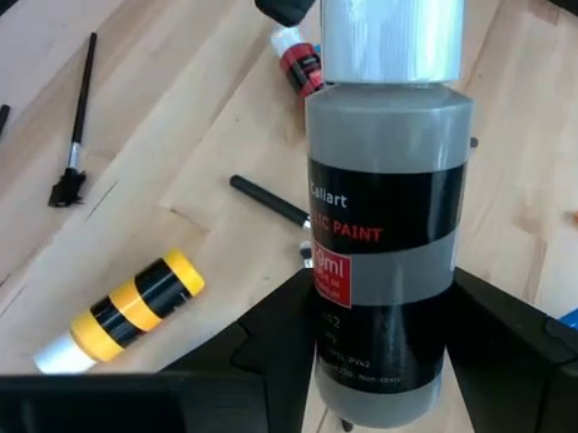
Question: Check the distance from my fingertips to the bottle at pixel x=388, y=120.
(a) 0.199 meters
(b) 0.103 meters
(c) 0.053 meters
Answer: (c) 0.053 meters

